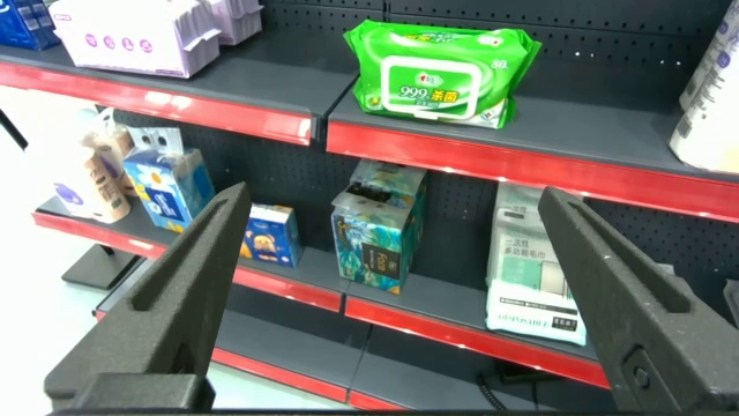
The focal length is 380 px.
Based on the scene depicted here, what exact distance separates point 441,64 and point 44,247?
1.630 metres

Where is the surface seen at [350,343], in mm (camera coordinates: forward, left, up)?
(1044, 61, -355)

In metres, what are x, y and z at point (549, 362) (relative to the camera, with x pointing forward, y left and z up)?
(0.682, -0.313, -0.264)

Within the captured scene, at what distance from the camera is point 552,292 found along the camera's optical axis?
696 millimetres

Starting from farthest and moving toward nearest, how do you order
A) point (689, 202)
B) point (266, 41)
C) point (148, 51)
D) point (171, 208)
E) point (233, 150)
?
point (233, 150) > point (171, 208) > point (266, 41) > point (148, 51) > point (689, 202)

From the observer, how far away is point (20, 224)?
4.790 ft

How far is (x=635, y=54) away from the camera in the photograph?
0.591 metres

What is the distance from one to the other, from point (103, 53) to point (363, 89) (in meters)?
0.401

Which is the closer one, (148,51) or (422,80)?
(422,80)

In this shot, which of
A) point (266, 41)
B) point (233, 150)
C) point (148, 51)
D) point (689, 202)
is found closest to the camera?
point (689, 202)

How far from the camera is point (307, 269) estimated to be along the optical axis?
795 millimetres

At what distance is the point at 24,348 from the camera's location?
113.5 cm

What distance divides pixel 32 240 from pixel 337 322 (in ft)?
4.018

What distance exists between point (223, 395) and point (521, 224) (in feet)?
2.957

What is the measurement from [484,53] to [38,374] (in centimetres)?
141.0

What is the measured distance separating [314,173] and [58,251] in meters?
1.138

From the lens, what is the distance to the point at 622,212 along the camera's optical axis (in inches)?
31.05

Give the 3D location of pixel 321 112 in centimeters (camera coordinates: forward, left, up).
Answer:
(49.3, 6.6, 13.0)

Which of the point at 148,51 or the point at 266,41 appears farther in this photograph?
the point at 266,41

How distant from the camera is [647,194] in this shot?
16.62 inches

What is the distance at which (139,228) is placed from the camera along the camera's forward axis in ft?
2.842

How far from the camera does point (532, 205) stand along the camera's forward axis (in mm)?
758
